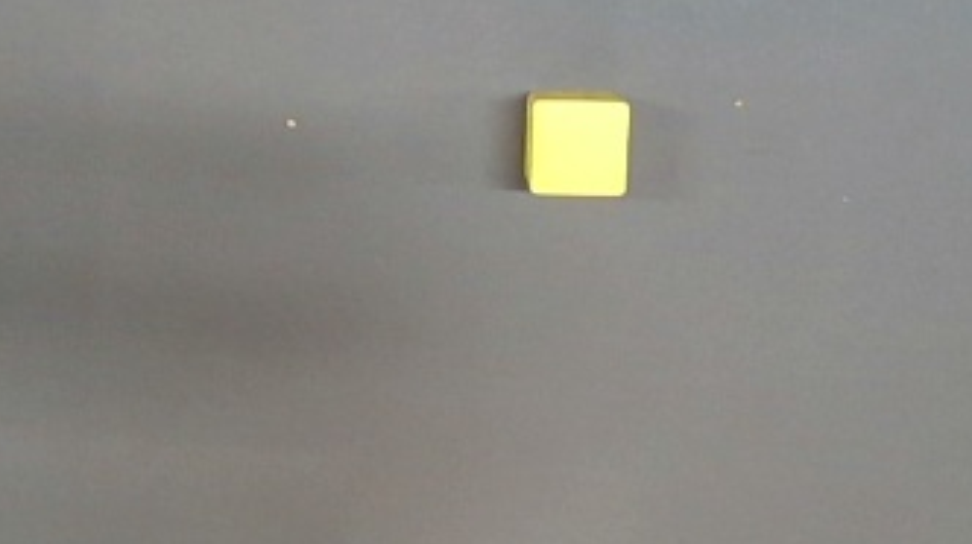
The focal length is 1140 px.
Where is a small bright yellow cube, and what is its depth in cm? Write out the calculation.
Location: (575, 127)
Endpoints: (576, 92), (576, 194)
Size in the image = 194 − 92 = 102 px
Real size ≈ 5.3 cm
Distance = focal length × real size / size in the image = 1140 × 5.3 / 102 = 59.2 cm
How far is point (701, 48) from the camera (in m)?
0.617
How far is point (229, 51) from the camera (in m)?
0.625
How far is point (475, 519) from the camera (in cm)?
68.1
